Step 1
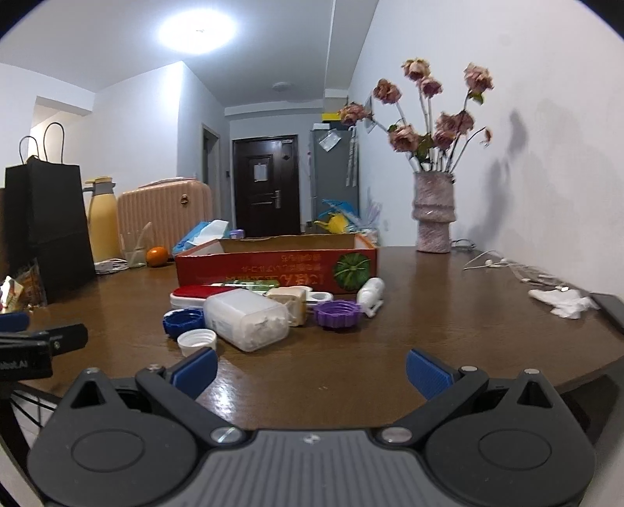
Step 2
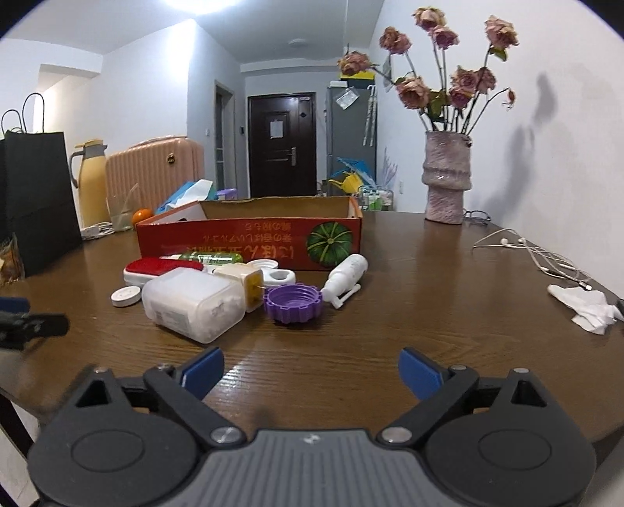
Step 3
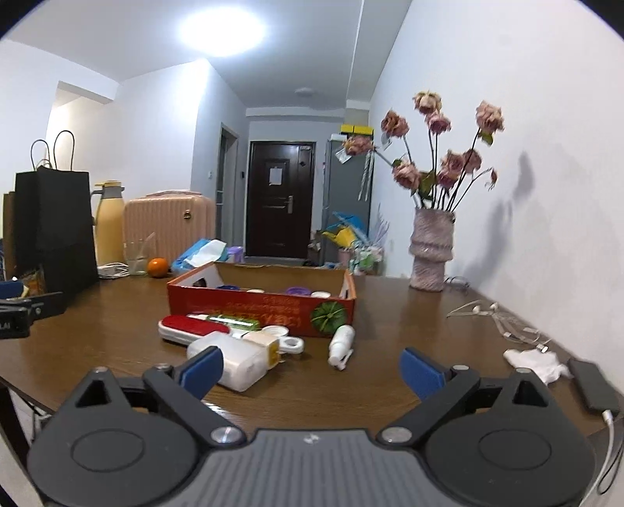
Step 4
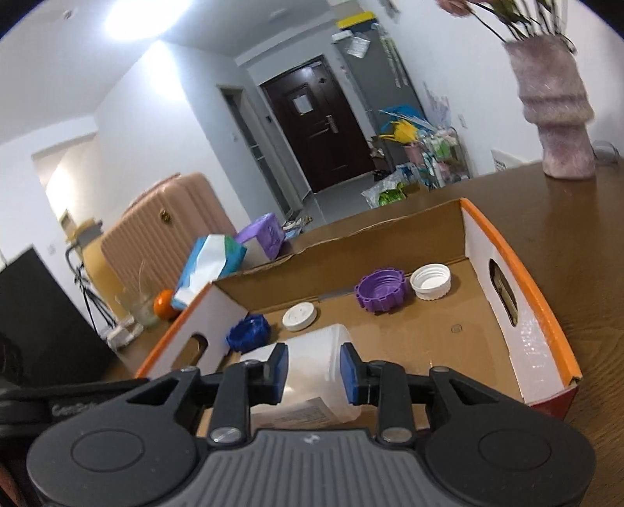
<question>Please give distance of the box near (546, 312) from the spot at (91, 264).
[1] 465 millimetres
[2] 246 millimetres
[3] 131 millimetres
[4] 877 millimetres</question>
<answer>[4] 877 millimetres</answer>
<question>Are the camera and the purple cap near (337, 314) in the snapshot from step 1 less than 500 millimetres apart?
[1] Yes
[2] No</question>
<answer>[1] Yes</answer>
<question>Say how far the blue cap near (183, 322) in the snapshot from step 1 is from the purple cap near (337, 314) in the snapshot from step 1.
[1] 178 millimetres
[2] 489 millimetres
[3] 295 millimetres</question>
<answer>[1] 178 millimetres</answer>
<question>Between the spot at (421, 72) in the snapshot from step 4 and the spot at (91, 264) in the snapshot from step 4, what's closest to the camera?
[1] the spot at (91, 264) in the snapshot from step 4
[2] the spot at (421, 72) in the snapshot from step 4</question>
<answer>[1] the spot at (91, 264) in the snapshot from step 4</answer>
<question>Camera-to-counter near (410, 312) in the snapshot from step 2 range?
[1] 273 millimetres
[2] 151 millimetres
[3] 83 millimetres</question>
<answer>[1] 273 millimetres</answer>
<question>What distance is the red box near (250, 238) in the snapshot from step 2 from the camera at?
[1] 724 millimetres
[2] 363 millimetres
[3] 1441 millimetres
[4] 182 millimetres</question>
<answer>[2] 363 millimetres</answer>
